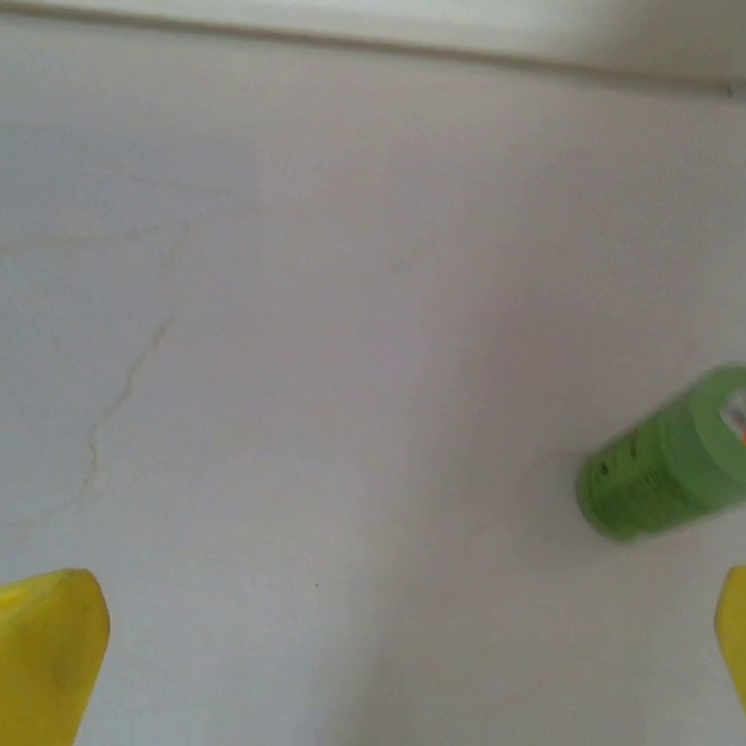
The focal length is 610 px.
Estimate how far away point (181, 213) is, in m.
0.36
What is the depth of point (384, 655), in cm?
26.9
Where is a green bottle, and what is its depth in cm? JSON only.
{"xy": [732, 439], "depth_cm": 21.8}
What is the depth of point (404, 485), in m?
0.30
